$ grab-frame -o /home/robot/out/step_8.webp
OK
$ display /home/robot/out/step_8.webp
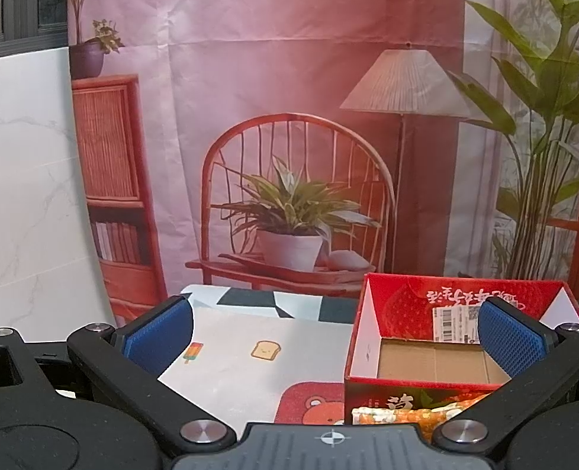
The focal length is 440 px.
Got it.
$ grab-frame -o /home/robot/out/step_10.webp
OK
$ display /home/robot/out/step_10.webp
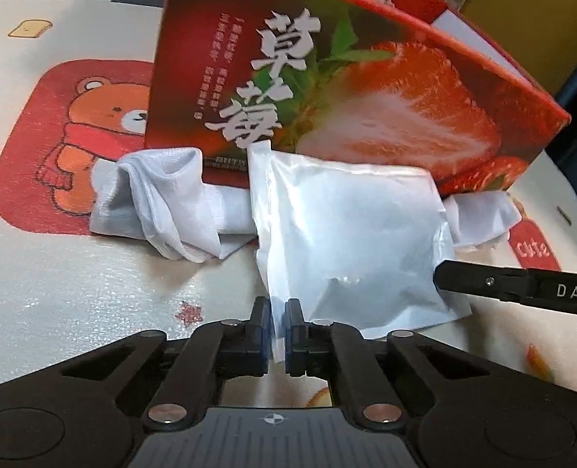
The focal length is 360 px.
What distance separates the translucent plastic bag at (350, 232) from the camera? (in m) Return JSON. {"value_m": 0.191}
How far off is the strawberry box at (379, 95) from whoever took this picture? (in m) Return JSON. {"value_m": 0.186}
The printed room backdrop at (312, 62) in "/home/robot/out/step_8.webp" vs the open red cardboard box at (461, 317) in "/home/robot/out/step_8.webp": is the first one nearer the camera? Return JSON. {"value": false}
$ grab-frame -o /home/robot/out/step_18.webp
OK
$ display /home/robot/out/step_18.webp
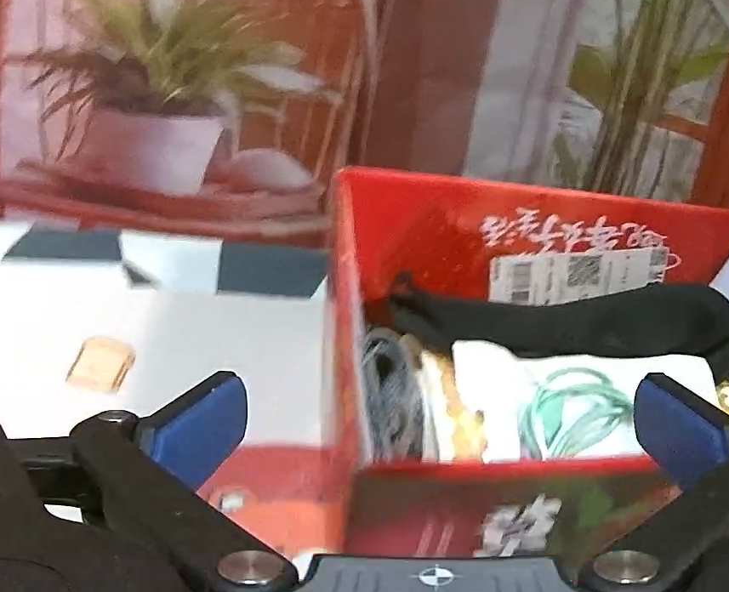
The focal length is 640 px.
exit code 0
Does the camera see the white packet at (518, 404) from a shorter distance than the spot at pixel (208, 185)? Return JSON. {"value": true}
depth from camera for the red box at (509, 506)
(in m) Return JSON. {"value_m": 0.197}
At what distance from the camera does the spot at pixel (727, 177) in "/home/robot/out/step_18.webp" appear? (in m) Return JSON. {"value_m": 0.649}
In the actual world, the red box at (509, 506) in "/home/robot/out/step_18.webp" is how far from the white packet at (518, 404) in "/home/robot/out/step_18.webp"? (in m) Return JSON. {"value_m": 0.105}
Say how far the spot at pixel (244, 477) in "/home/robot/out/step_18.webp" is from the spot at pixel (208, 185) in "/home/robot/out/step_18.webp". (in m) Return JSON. {"value_m": 0.388}
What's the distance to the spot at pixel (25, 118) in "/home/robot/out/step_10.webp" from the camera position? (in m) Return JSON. {"value_m": 0.183}
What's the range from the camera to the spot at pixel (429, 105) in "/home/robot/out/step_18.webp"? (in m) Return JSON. {"value_m": 0.602}
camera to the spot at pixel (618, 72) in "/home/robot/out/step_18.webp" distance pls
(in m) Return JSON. {"value_m": 0.582}
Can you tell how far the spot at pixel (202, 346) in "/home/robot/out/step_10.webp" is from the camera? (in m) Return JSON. {"value_m": 0.088}
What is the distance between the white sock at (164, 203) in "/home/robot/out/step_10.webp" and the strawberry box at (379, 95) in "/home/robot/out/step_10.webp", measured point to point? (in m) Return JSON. {"value_m": 0.127}
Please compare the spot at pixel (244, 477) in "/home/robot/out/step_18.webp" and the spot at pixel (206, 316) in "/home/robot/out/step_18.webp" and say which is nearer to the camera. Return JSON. {"value": "spot at pixel (244, 477) in \"/home/robot/out/step_18.webp\""}
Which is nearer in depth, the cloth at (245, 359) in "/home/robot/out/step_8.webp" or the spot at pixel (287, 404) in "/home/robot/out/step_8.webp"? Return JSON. {"value": "spot at pixel (287, 404) in \"/home/robot/out/step_8.webp\""}
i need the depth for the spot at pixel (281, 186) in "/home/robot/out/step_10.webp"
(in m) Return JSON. {"value_m": 0.191}
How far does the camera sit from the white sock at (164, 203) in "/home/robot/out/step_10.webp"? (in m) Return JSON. {"value_m": 0.165}
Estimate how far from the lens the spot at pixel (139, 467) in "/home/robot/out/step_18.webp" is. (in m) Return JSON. {"value_m": 0.086}
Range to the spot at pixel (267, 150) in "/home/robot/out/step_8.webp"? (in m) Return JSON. {"value_m": 0.842}
